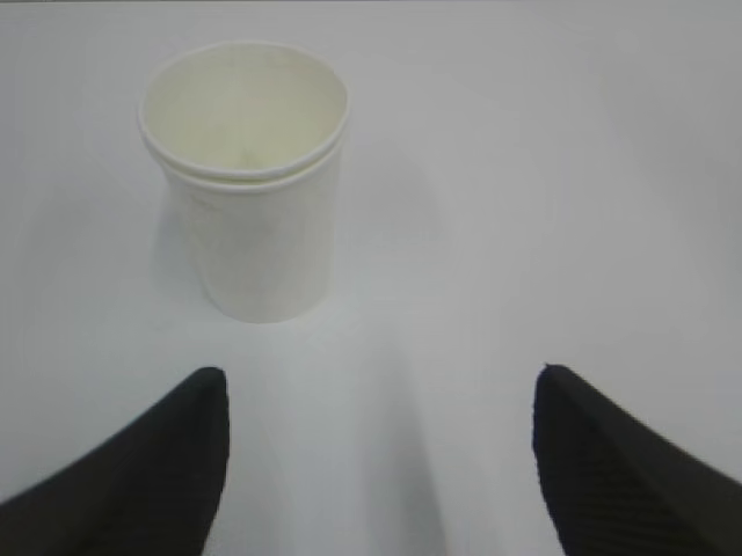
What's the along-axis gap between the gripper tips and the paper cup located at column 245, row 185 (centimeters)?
6.2 cm
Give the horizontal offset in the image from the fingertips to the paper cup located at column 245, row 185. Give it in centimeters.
left by 4.0 cm
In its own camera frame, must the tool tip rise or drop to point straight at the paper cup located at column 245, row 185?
up
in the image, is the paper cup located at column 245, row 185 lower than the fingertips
no
